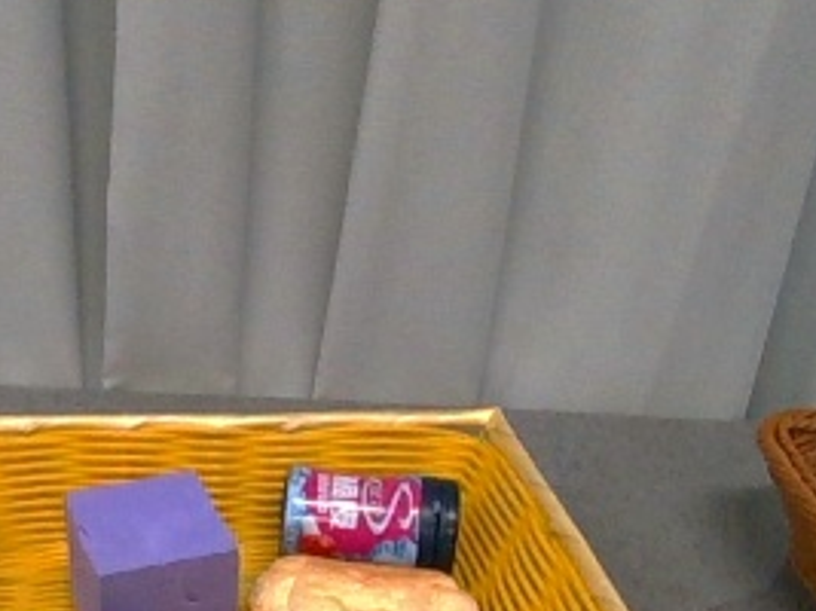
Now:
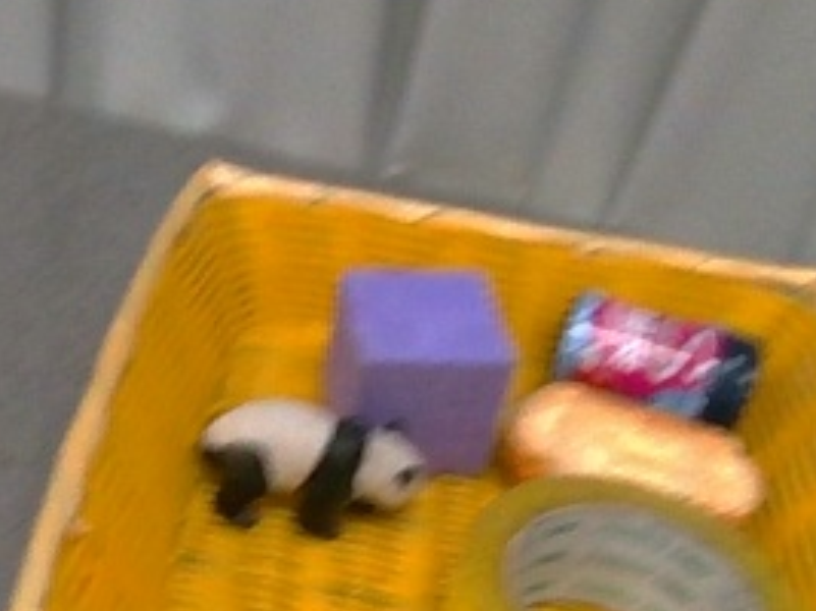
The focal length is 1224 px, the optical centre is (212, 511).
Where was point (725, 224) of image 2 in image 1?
[413, 378]
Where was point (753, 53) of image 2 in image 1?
[396, 231]
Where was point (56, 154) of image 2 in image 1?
out of view
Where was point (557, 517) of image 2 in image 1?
out of view
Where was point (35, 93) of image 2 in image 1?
out of view
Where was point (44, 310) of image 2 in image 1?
out of view
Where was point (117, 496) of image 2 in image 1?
out of view
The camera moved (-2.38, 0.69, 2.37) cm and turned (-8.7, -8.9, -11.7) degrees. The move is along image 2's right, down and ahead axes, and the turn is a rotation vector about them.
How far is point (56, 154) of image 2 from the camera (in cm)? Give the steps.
Match in image 1: out of view, so can't triangulate
Depth ≈ 69.2 cm
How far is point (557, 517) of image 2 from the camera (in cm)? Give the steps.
Match in image 1: out of view, so can't triangulate
Depth ≈ 42.1 cm
